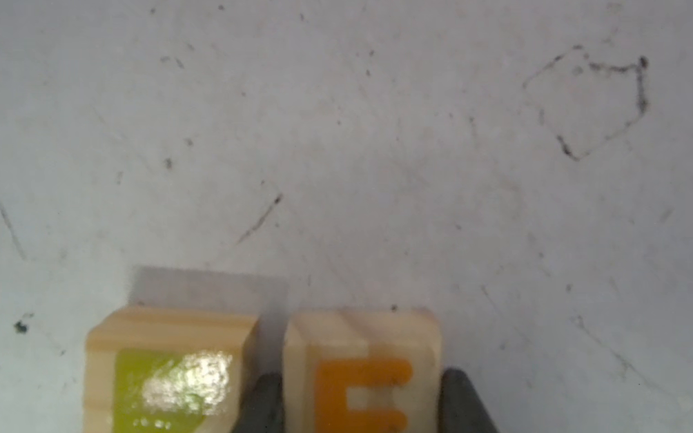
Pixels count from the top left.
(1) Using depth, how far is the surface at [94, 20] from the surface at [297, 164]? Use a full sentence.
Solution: The distance from the surface at [94, 20] to the surface at [297, 164] is 5.3 cm.
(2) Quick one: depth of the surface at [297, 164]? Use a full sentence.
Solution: The surface at [297, 164] appears at a camera distance of 9.9 cm.
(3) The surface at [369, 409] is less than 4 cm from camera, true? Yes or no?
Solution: no
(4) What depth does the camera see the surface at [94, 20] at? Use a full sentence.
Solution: Seen from the camera, the surface at [94, 20] lies at a depth of 9.7 cm.
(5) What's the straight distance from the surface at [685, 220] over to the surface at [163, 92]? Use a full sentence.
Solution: Between the surface at [685, 220] and the surface at [163, 92], the distance is 11.3 cm.
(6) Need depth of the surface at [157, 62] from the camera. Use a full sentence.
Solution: The surface at [157, 62] is at a depth of 9.8 cm.
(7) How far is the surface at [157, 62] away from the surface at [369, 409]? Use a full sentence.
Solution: The segment joining the surface at [157, 62] and the surface at [369, 409] has a length of 7.7 cm.
